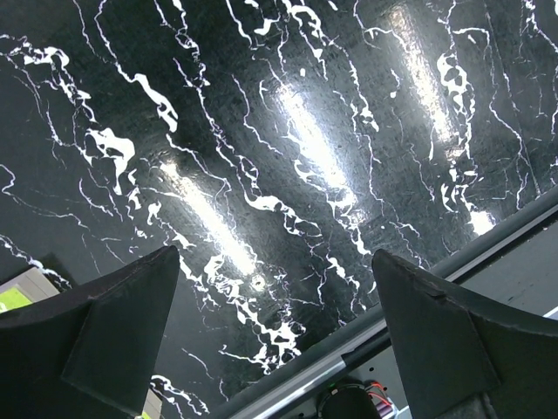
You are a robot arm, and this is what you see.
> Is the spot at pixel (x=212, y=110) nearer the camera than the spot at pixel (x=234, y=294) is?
Yep
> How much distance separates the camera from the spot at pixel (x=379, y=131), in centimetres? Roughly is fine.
33 cm
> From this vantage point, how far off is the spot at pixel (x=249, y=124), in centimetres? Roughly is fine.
30 cm
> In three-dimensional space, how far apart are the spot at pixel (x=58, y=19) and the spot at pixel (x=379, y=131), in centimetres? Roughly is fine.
28 cm
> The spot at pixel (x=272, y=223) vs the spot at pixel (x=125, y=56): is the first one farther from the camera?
Yep
